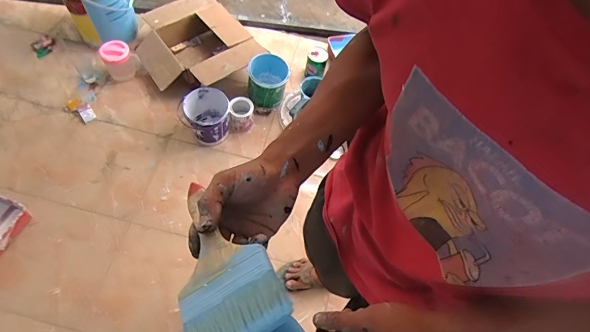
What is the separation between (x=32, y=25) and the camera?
1996 millimetres

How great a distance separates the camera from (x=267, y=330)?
0.307 meters

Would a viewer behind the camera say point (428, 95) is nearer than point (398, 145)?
Yes

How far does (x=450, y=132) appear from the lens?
0.931 ft

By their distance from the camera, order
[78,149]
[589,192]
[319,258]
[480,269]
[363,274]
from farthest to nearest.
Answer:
[78,149] > [319,258] > [363,274] > [480,269] > [589,192]

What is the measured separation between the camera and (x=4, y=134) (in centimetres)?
156.1

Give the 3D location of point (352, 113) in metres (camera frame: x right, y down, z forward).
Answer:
(0.071, -0.064, 0.462)

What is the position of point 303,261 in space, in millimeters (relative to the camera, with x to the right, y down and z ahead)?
(30, 355, 1390)

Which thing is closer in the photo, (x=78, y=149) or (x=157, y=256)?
(x=157, y=256)

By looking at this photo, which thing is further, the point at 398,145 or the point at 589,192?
the point at 398,145

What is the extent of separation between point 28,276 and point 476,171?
1.521 meters

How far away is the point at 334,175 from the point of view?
24.09 inches

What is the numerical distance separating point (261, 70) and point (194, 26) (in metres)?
0.429

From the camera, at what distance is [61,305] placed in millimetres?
1284

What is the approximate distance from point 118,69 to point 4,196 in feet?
2.210

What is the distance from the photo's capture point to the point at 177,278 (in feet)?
4.466

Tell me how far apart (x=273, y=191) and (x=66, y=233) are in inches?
50.30

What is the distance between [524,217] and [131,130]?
167.0cm

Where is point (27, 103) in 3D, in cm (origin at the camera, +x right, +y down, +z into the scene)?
(-117.9, -27.8, 165.5)

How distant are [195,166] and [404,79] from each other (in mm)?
1411

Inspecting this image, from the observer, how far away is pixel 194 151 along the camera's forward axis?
5.343ft

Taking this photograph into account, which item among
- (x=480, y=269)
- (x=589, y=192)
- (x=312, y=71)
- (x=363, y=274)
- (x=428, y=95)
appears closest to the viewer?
(x=589, y=192)

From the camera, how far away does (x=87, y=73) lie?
1922 millimetres
